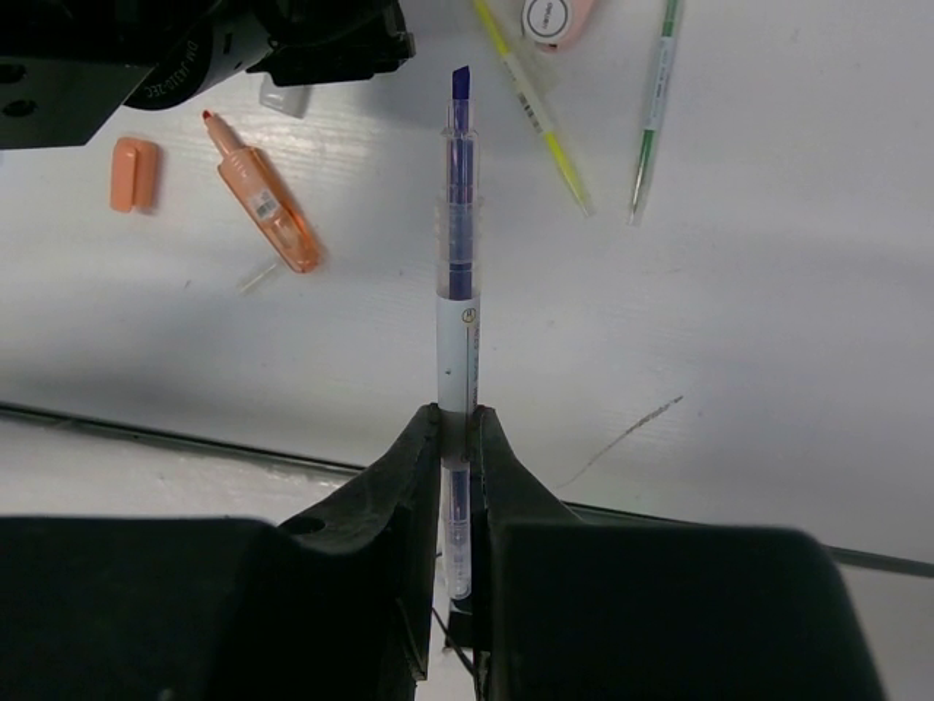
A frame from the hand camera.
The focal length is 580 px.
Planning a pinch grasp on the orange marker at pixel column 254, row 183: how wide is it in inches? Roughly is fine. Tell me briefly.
Around 1 inch across.
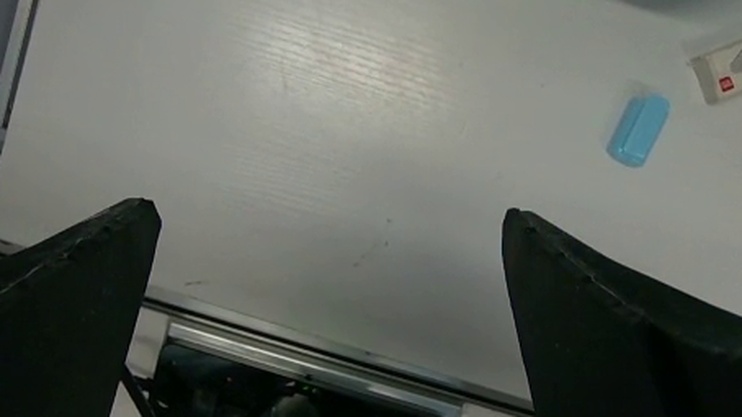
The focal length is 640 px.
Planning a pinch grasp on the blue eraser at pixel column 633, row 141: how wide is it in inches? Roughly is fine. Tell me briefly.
Around 1 inch across.
